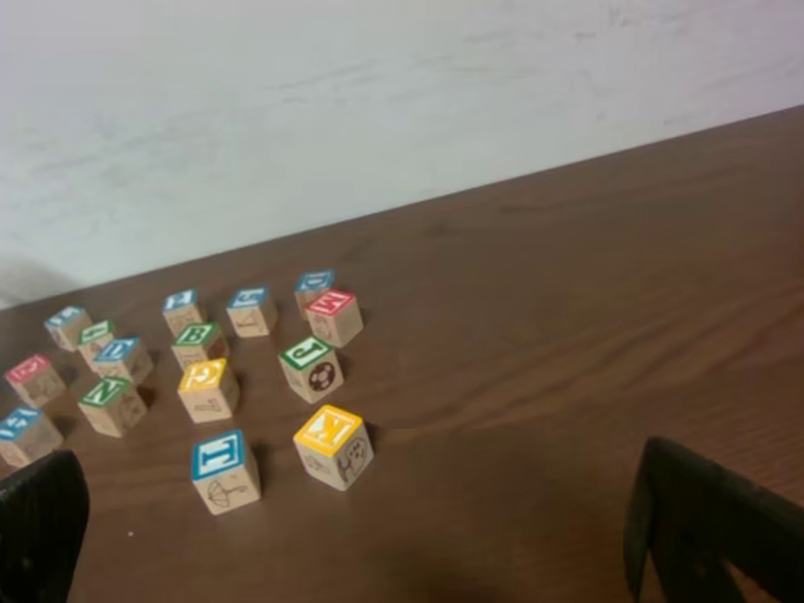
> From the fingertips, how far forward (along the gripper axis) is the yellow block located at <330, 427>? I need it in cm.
17.2 centimetres ahead.
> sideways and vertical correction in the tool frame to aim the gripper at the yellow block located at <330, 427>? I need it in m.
The gripper should go 0.012 metres left and 0.119 metres down.
